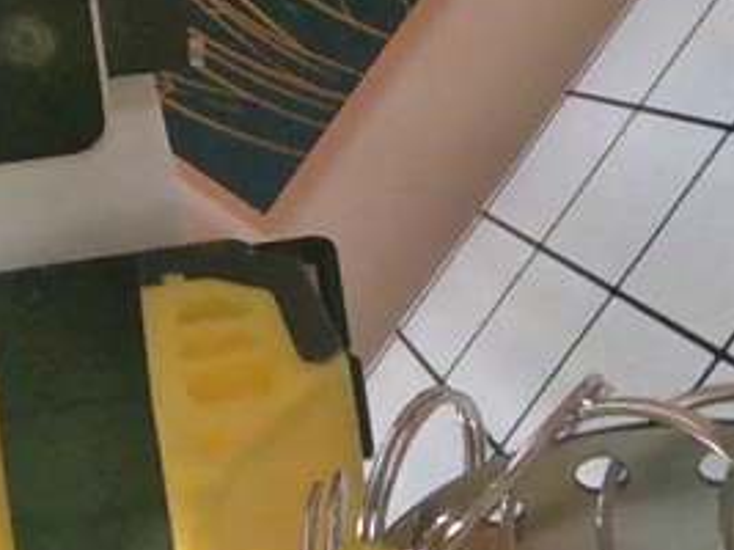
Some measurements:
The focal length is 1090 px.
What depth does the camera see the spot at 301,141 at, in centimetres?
Around 77.4 centimetres.
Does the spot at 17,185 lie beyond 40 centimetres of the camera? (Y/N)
N.
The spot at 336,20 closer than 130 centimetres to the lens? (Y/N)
Y.
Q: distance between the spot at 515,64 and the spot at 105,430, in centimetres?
65.6 centimetres or so.
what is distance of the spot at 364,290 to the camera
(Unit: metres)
It's about 0.807 metres away.
